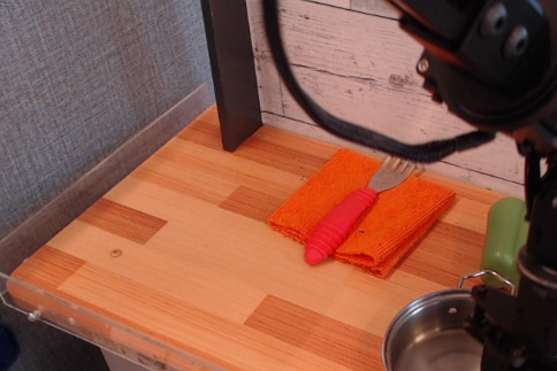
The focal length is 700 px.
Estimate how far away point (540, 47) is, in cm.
20.1
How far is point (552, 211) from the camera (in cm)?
29.2
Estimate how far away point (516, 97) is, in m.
0.205
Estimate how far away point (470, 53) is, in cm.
18.3
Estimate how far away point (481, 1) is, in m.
0.179
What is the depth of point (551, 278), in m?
0.299
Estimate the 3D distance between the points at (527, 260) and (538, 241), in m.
0.010
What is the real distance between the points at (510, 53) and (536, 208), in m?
0.114
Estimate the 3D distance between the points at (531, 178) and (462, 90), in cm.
9.5
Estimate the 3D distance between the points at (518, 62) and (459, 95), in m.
0.023
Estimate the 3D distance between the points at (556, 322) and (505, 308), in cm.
4.6
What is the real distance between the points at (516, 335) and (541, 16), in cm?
17.8
